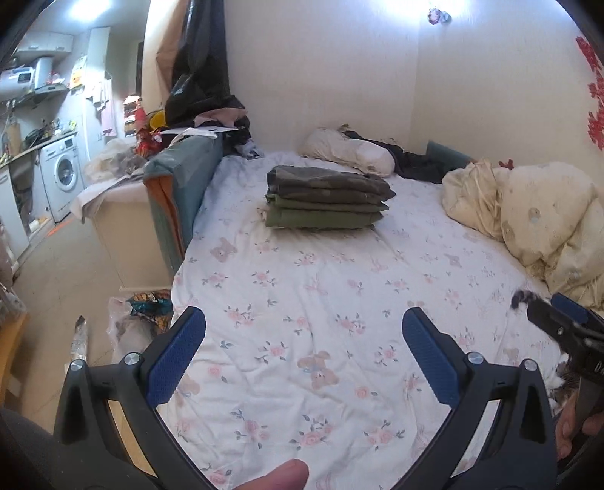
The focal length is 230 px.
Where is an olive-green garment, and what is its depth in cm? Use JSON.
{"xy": [284, 176], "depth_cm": 51.4}
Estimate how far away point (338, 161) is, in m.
1.260
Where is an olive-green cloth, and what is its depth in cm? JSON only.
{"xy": [275, 199], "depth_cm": 52.9}
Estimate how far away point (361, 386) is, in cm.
26.9
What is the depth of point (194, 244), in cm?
46.5
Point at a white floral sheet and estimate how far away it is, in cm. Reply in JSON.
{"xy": [305, 368], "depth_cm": 28.8}
